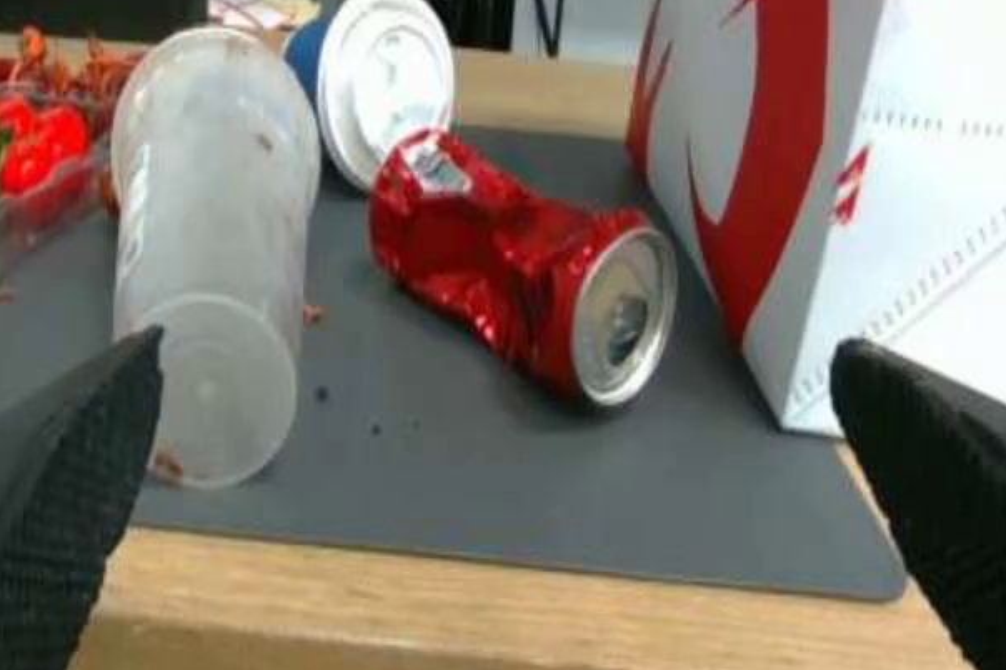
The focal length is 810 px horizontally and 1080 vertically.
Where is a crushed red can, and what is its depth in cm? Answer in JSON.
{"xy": [523, 269], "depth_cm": 31.8}
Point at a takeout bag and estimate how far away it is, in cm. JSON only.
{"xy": [956, 52], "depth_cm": 26.9}
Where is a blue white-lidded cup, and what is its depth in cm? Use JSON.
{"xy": [382, 75], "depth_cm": 47.5}
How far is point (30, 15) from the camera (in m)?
0.74
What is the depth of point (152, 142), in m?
0.31
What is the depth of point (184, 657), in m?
0.23
